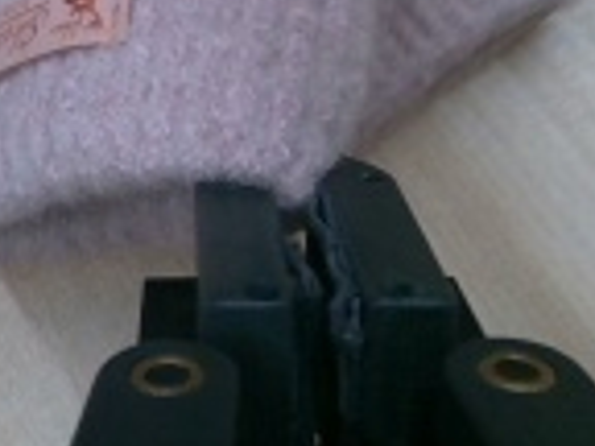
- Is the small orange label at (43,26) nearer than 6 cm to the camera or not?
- no
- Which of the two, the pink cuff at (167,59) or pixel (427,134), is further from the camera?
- pixel (427,134)
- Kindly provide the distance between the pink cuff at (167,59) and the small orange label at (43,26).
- 2.9 cm
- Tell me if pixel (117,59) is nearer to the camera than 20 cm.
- yes
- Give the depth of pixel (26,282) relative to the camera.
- 14.9 cm
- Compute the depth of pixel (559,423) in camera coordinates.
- 6.8 cm
